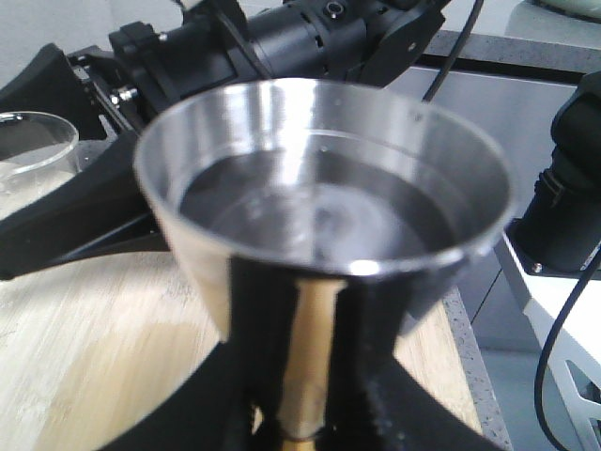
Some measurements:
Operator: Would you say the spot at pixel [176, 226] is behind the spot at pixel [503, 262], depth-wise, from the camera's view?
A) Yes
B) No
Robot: B)
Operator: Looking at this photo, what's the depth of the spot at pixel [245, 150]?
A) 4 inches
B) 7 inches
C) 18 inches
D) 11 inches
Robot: A)
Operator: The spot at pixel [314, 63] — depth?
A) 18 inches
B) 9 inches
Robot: B)
